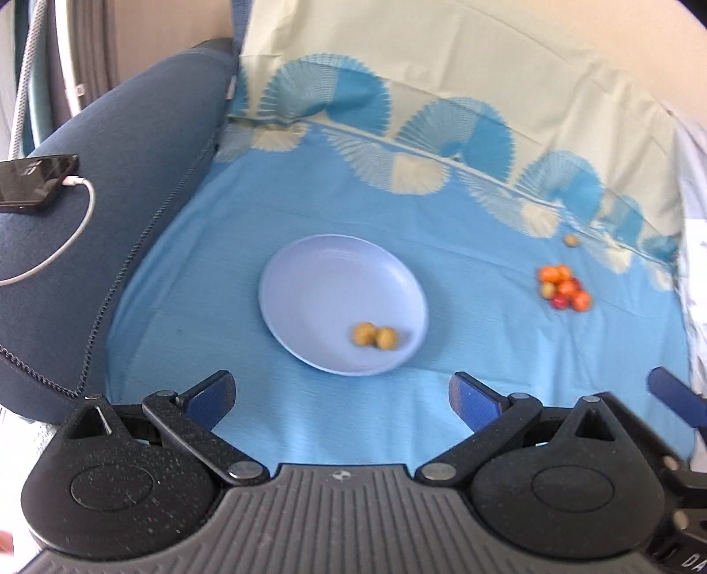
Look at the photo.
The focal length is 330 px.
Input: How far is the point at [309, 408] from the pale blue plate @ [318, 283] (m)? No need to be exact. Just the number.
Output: 0.16
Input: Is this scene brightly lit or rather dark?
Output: Brightly lit
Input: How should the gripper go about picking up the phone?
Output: Grip it gently by its edges and take care not to tug the white cable attached to it.
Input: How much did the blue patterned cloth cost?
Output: Can't tell from a photo
